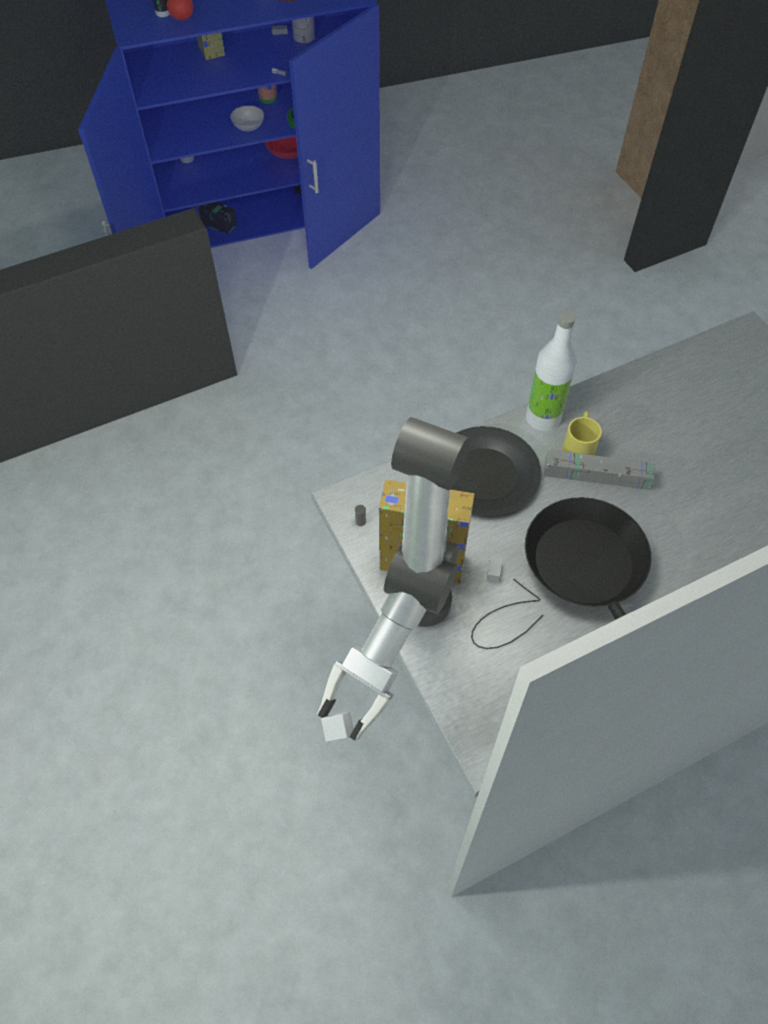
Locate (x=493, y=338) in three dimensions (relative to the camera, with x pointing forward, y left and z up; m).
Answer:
(3.138, -0.384, 0.608)

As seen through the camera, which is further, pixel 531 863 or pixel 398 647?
pixel 531 863

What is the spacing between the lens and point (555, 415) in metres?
1.870

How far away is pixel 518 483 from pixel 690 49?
1.653 metres

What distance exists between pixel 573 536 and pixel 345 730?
671 mm

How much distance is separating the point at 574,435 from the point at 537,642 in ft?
1.562

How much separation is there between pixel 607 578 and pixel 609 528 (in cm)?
11.3

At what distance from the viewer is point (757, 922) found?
2.139 metres

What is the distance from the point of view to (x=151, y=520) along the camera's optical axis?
2.742 meters

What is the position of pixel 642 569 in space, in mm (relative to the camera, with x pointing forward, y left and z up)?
(1697, -490, -109)

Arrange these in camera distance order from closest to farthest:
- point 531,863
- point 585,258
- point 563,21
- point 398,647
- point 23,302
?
point 398,647 < point 531,863 < point 23,302 < point 585,258 < point 563,21

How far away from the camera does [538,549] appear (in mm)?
1751

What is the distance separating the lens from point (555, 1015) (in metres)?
2.036

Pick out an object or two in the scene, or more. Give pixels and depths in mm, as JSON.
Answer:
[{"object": "block", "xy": [337, 726], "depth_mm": 1337}, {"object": "box", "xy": [599, 469], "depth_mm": 1805}]

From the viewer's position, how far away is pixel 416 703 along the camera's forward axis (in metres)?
2.430

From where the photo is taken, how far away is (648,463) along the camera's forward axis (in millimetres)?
1812

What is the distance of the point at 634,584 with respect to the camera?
1685mm

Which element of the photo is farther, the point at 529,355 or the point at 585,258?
the point at 585,258
